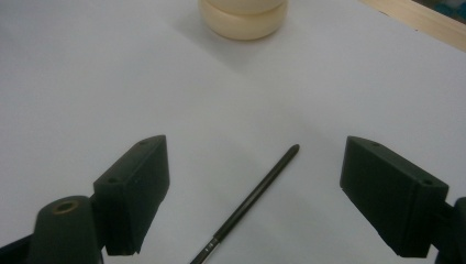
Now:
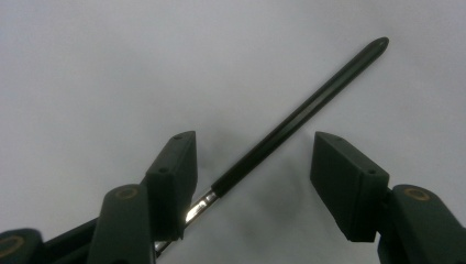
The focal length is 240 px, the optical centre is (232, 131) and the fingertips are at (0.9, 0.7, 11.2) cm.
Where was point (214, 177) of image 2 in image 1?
[218, 225]
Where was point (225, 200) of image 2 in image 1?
[227, 242]
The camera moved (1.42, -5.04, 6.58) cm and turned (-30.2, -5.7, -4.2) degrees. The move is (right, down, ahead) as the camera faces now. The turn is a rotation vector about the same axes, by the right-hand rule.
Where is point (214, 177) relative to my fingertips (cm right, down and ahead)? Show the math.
In image 1: (218, 225)
Lens distortion: small
Without the rotation = (218, 225) rotated by (30.2, 5.7, 4.2) degrees = (241, 93)
Parallax in y = 93 - 177 = -84 px
Pixels from centre = 93 - 131 = -38 px
Depth = (focal length * move down - pixels from centre * move ahead) / parallax = (240 * (-5.04) - (-38) * 6.58) / (-84) = (-1209.6 - (-250.04)) / (-84) = -959.56 / (-84) = 11.4 cm
Right of the camera = (x - centre x) * depth / focal length = (214 - 232) * 11.4 / 240 = -0.9 cm
Down from the camera = (y - centre y) * depth / focal length = (177 - 131) * 11.4 / 240 = 2.2 cm
Offset = (right, down, depth) - fingertips = (-0.9, 2.2, 11.4) - (0.9, 0.7, 11.2) = (-1.8, 1.5, 0.2) cm
Between the fingers? maybe
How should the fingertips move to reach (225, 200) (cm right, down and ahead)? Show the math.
In image 1: (227, 242)
Lens distortion: small
Without the rotation = (227, 242) rotated by (30.2, 5.7, 4.2) degrees = (248, 109)
Parallax in y = 109 - 200 = -91 px
Pixels from centre = 109 - 131 = -22 px
Depth = (focal length * move down - pixels from centre * move ahead) / parallax = (240 * (-5.04) - (-22) * 6.58) / (-91) = (-1209.6 - (-144.76)) / (-91) = -1064.84 / (-91) = 11.7 cm
Right of the camera = (x - centre x) * depth / focal length = (225 - 232) * 11.7 / 240 = -0.3 cm
Down from the camera = (y - centre y) * depth / focal length = (200 - 131) * 11.7 / 240 = 3.4 cm
Offset = (right, down, depth) - fingertips = (-0.3, 3.4, 11.7) - (0.9, 0.7, 11.2) = (-1.2, 2.7, 0.5) cm
Between the fingers? no
